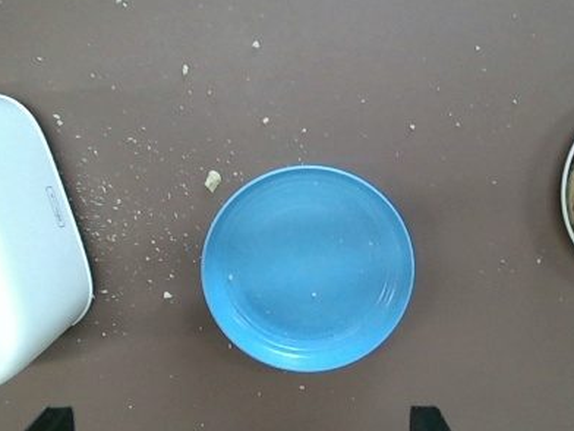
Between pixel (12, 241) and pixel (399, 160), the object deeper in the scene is pixel (399, 160).
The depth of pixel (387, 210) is 20.6 in.
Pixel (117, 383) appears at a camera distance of 22.5 in.
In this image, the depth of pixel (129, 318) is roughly 22.0 in.
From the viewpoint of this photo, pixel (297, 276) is 21.6 in away.
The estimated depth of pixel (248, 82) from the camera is 20.5 in.
